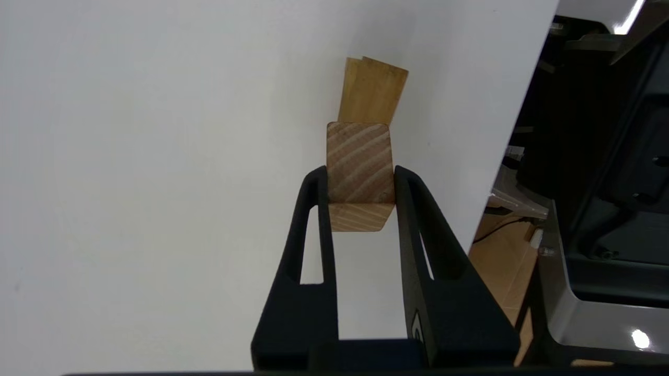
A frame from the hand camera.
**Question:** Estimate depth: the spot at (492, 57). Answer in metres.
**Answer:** 0.246 metres.

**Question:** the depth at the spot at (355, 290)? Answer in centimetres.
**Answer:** 32.9 centimetres.

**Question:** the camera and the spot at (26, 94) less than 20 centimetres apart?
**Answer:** Nope.

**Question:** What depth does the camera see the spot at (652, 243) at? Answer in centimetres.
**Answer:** 29.2 centimetres.

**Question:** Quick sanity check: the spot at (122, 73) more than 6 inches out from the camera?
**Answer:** Yep.

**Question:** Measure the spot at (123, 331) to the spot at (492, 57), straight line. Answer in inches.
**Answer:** 16.8 inches.

